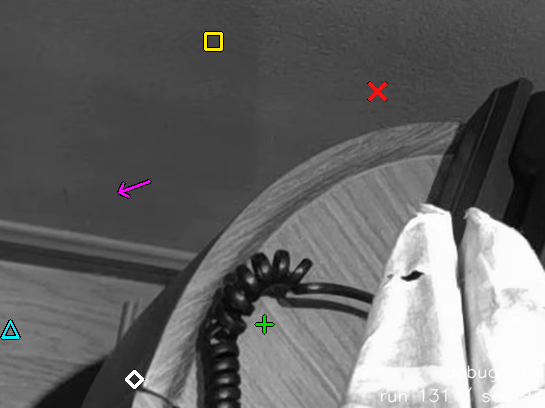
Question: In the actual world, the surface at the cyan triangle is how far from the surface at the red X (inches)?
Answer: 20.4 inches

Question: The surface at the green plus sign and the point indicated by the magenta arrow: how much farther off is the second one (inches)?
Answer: 16.3 inches

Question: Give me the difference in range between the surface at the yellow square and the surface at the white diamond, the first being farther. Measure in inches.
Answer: 8.6 inches

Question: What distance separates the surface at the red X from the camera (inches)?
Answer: 23.2 inches

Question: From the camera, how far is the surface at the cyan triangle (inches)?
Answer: 35.8 inches

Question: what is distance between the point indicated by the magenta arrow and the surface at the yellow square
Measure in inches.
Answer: 10.3 inches

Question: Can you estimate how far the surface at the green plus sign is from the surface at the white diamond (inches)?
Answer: 2.4 inches

